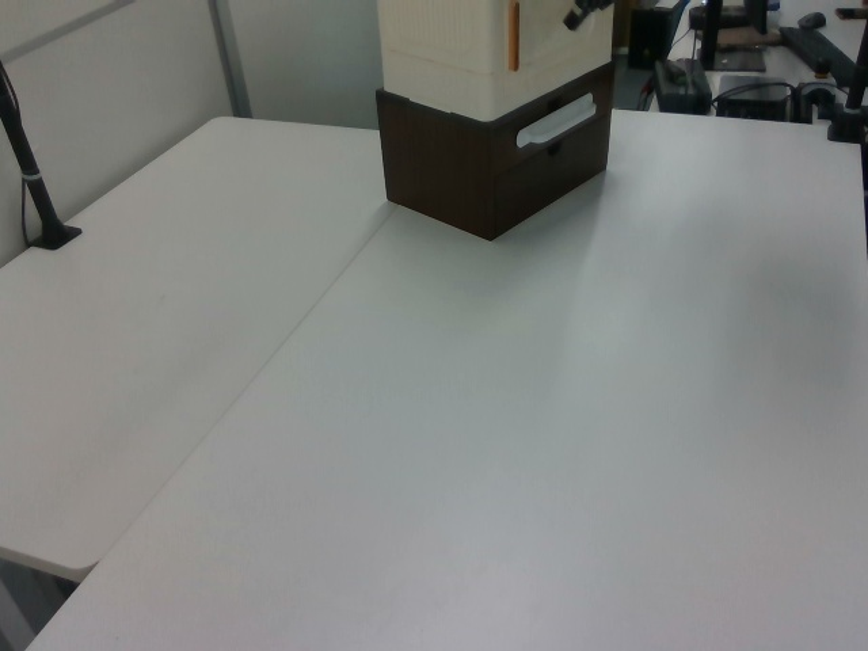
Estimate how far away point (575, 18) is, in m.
1.256
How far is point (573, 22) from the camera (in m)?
1.261
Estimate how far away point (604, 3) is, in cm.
125.4
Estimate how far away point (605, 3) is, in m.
1.254
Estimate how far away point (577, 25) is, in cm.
127.0
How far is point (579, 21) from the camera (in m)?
1.260
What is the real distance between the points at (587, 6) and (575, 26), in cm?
4.1
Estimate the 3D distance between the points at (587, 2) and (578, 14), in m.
0.025
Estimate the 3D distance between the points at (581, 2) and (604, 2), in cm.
5.9
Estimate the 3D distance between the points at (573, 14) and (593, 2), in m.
0.036
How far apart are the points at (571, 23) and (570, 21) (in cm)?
0.6
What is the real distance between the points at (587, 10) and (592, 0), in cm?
1.9
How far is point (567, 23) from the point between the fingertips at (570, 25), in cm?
0.8
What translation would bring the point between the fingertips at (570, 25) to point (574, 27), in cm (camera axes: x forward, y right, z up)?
-0.8, 0.5, -0.7
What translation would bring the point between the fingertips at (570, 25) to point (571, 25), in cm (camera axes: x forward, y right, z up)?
-1.1, 0.0, -0.4
